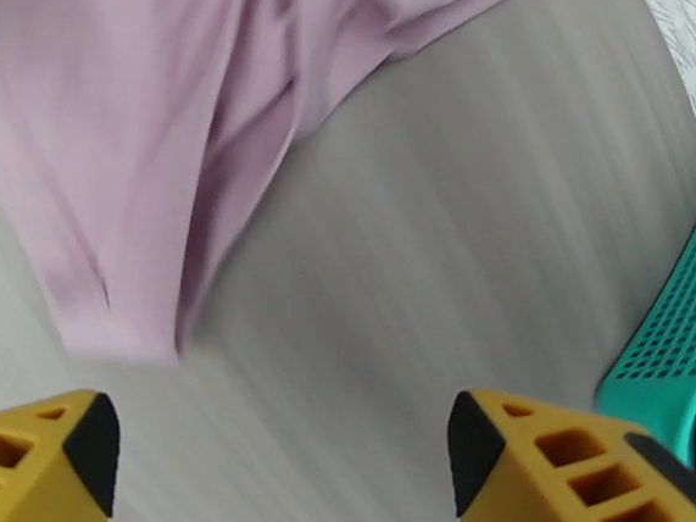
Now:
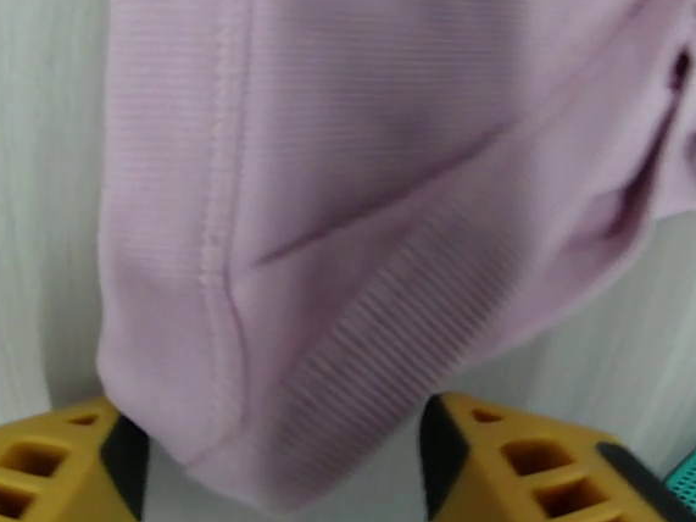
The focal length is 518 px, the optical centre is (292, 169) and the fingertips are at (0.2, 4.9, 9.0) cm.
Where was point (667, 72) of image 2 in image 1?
[274, 9]
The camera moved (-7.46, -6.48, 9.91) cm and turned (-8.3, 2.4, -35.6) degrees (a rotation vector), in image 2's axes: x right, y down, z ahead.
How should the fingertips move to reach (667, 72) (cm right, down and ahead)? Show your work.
Same point in image 1: (274, 9)
Lens distortion: too large to triangulate
Depth by eye ≈ 12.2 cm
Right of the camera ≈ 11.5 cm
Down from the camera ≈ -3.0 cm
From the fingertips = (right, down, depth) - fingertips = (11.5, -3.0, 12.2) - (0.2, 4.9, 9.0) = (11.3, -7.9, 3.2) cm
Between the fingers? no
